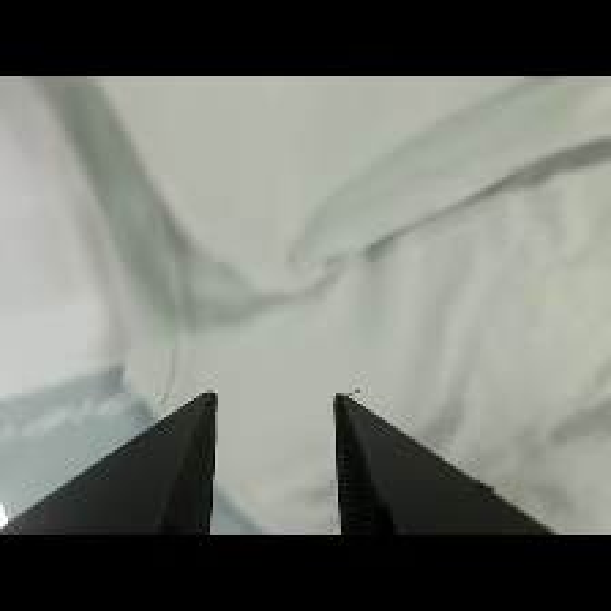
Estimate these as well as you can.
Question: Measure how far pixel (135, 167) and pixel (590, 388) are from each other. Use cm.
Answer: The estimated distance from pixel (590, 388) to pixel (135, 167) is 31.2 cm.

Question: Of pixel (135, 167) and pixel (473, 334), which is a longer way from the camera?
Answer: Given pixel (135, 167) and pixel (473, 334), the farther one from the lens is pixel (473, 334).

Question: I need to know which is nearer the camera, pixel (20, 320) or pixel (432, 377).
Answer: Between pixel (20, 320) and pixel (432, 377), the one closer to the camera is pixel (20, 320).

